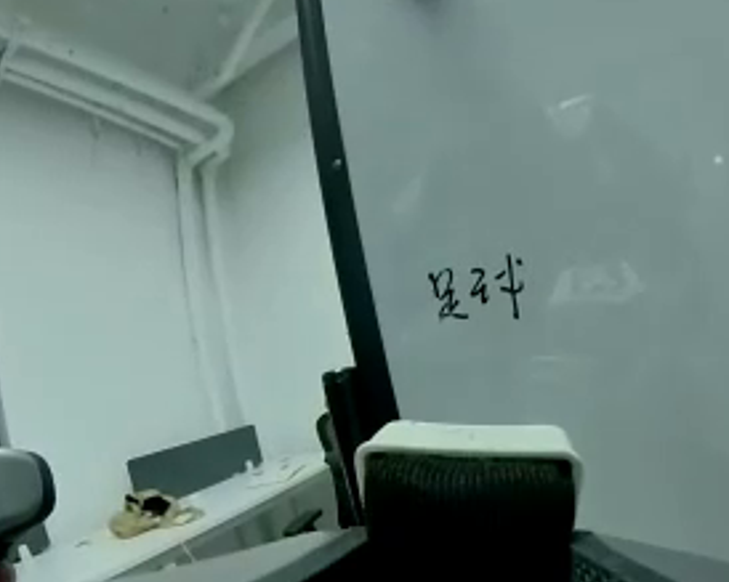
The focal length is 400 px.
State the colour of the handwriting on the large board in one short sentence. The handwriting is black.
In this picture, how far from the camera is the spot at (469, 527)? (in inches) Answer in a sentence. From where the picture was taken, the spot at (469, 527) is about 3.0in away.
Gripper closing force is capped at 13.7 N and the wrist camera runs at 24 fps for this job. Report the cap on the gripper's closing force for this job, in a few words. 13.7 N maximum
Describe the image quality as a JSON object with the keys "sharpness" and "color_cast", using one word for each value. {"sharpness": "soft", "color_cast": "greenish"}
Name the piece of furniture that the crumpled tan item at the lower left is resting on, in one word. Desk
